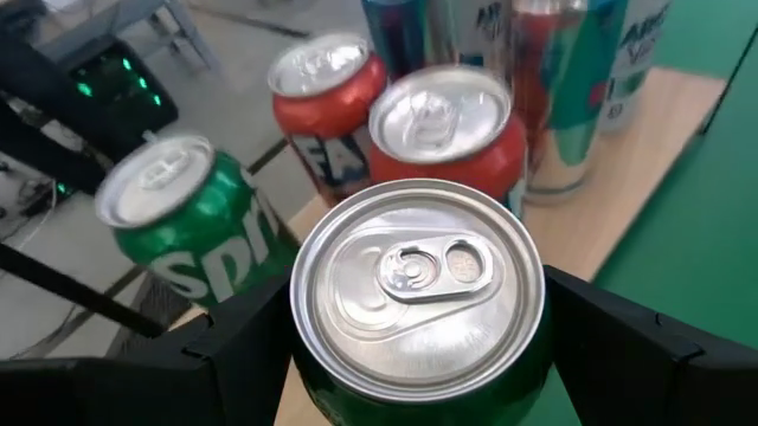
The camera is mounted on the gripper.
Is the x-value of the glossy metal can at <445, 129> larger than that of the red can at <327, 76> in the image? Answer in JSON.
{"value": "yes"}

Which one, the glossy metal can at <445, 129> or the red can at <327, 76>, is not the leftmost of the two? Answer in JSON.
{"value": "the glossy metal can"}

